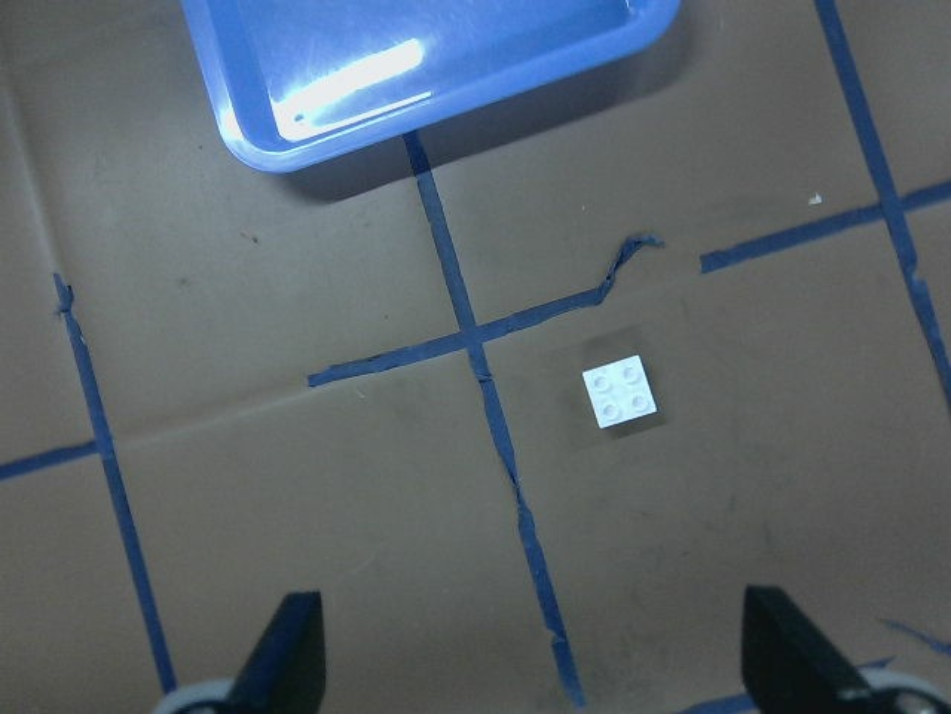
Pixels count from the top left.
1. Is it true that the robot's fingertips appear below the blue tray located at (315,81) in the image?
yes
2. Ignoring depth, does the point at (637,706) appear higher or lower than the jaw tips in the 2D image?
lower
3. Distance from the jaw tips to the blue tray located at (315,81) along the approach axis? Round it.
11 in
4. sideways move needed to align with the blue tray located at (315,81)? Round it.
4 in left
